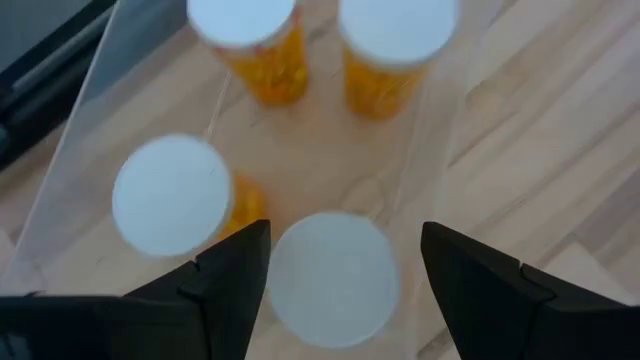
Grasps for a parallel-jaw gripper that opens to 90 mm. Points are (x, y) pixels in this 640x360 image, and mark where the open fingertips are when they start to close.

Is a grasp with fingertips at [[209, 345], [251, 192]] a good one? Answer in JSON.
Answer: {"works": false, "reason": "finger_hits_object"}

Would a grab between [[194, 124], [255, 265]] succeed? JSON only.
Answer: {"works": true}

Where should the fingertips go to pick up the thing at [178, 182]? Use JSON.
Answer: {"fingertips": [[185, 276], [223, 130]]}

